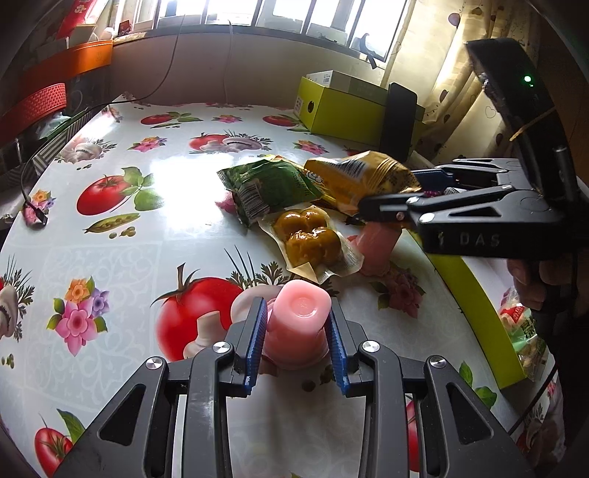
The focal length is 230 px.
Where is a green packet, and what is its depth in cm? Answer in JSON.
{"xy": [264, 186], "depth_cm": 18.3}
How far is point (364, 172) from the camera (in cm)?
14.8
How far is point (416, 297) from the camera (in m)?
0.172
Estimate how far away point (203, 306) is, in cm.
12.8
